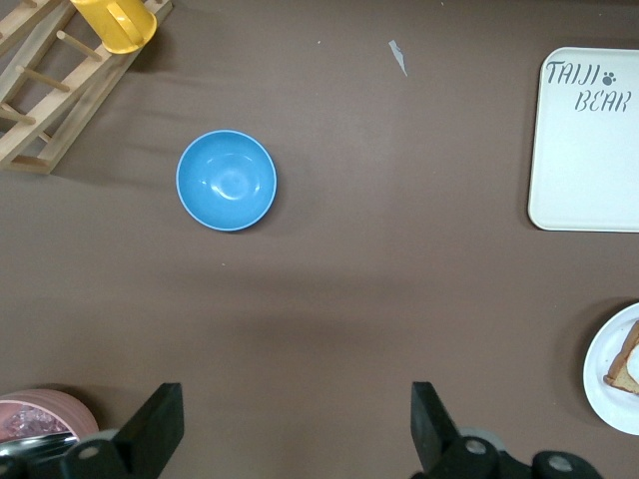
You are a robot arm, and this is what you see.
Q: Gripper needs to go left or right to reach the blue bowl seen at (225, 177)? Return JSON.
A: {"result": "left"}
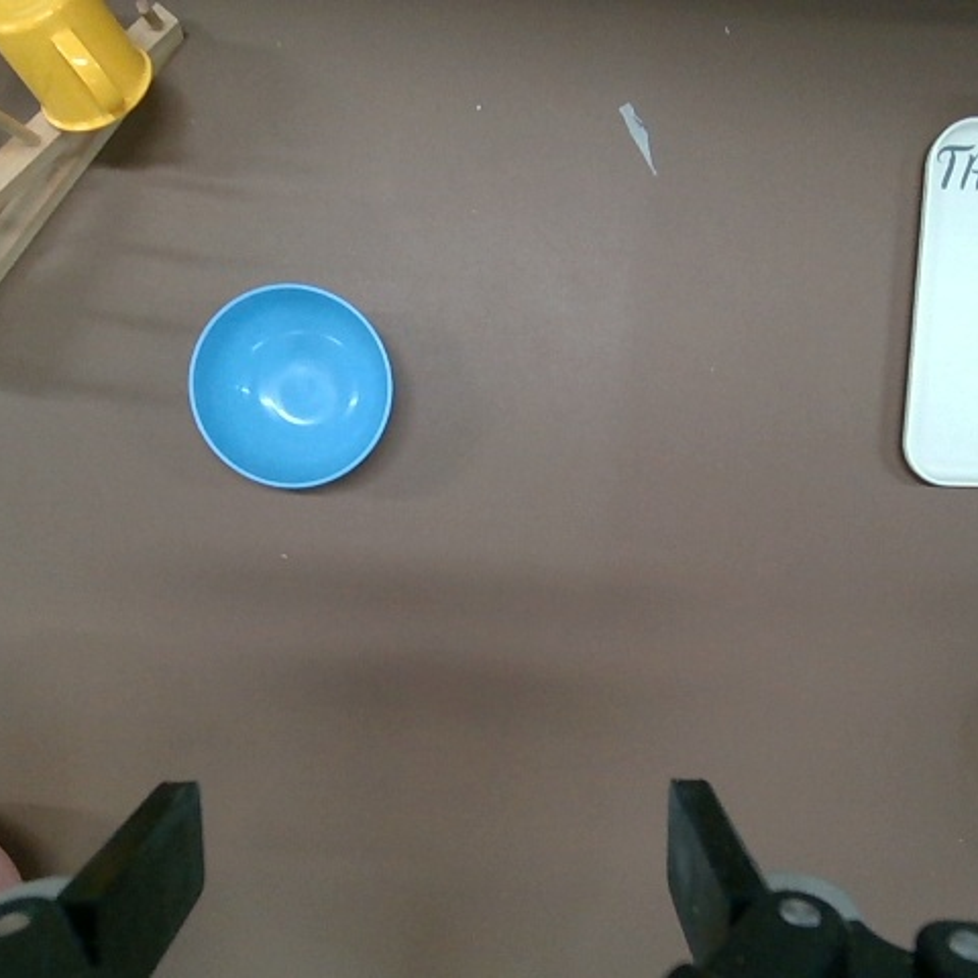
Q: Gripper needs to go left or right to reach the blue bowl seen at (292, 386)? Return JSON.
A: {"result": "left"}
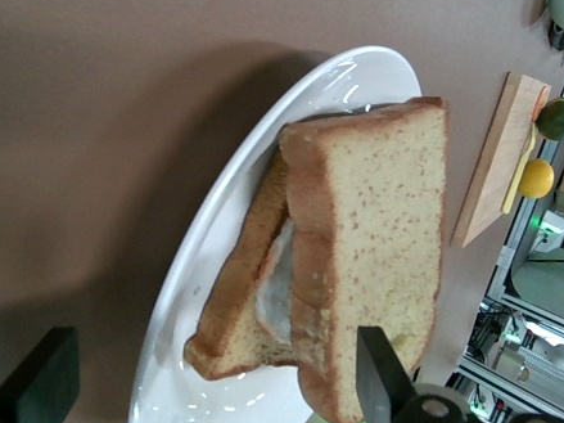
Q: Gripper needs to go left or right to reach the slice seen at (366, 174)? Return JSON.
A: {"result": "right"}
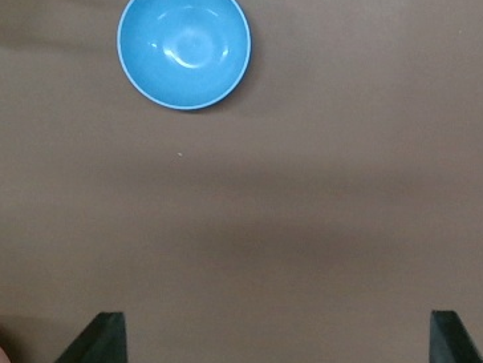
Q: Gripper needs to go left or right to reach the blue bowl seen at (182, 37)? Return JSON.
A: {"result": "left"}
